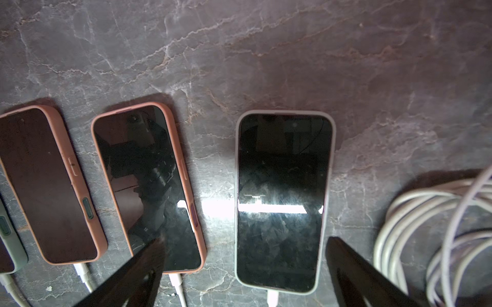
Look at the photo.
After going 0.053 metres forward, am I still short of the pale-cased smartphone at (x=38, y=159)?
=> yes
what is distance of the phone at (x=134, y=132) to the camera
Report lengths in meters.
=> around 0.150 metres
Side offset from my fingertips to the pale-cased smartphone at (x=38, y=159), in meters?
=> left: 0.201 metres
